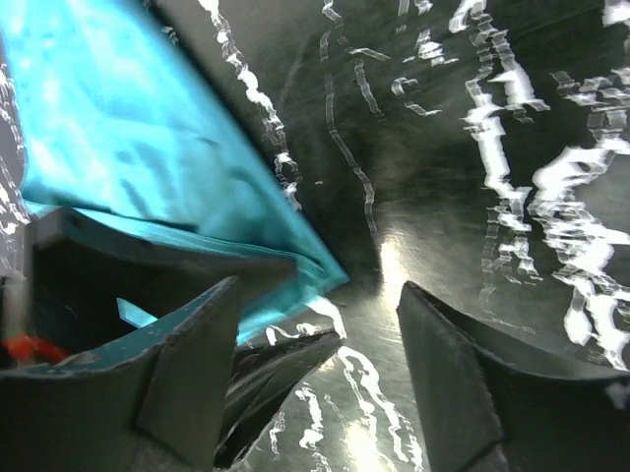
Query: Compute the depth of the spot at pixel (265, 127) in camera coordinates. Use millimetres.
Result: About 208 millimetres
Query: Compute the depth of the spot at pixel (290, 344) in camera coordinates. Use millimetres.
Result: About 172 millimetres
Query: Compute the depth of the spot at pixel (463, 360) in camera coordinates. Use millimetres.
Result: About 82 millimetres
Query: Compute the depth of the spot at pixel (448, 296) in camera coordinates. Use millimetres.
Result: About 190 millimetres
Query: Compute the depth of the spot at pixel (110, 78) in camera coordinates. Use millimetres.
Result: About 241 millimetres
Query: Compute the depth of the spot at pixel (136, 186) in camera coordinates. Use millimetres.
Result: About 263 millimetres
